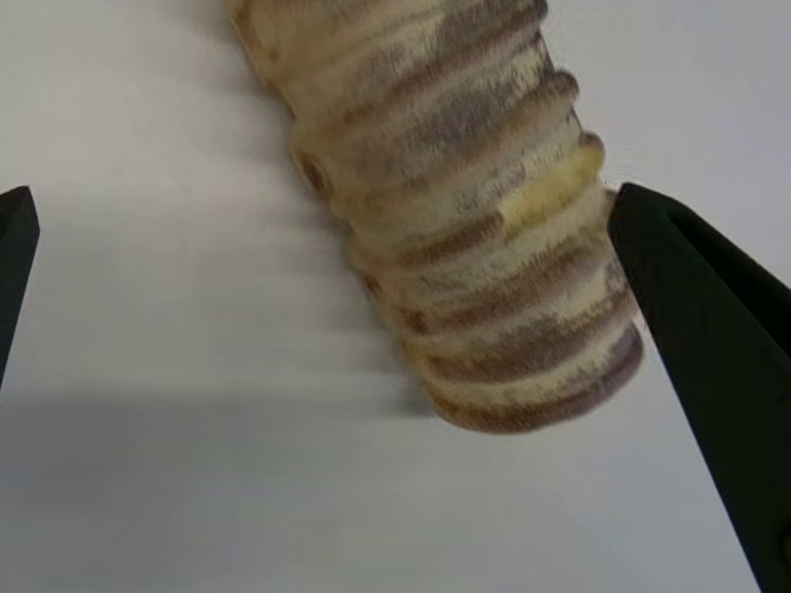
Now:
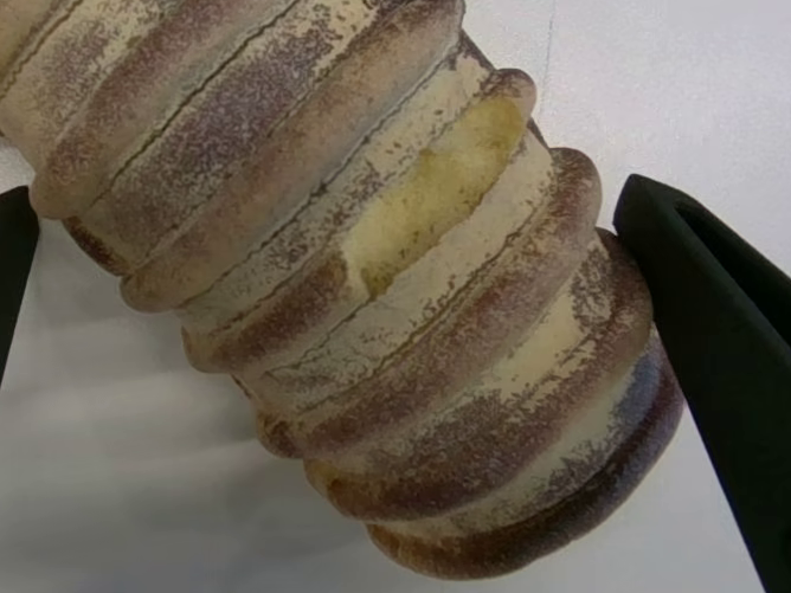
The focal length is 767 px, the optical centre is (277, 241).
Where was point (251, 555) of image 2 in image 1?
[341, 410]
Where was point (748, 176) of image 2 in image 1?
hidden
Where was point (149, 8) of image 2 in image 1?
[432, 45]
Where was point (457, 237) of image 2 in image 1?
[556, 220]
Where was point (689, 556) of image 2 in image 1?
[598, 482]
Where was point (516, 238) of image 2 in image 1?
[585, 230]
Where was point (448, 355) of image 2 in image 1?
[542, 285]
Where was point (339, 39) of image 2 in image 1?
[519, 89]
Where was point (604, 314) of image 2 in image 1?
[620, 287]
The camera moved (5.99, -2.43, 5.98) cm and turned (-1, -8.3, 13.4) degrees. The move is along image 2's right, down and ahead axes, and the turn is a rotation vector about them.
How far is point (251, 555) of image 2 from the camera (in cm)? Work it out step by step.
Match in image 1: (341, 410)
Lens distortion: small
With the camera's turn undone = (341, 410) rotated by (1, 8.3, -13.4) degrees = (491, 367)
Parallax in x = 491 - 251 = 240 px
Pixels from centre = 491 - 277 = 214 px
Depth = (focal length · move right - pixels from centre · move ahead) / parallax = (767 · 5.99 - 214 · 5.98) / 240 = (4594.33 - 1279.72) / 240 = 3314.61 / 240 = 13.8 cm
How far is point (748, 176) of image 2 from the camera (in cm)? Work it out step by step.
Match in image 1: hidden, so can't triangulate
Depth by eye ≈ 16.6 cm
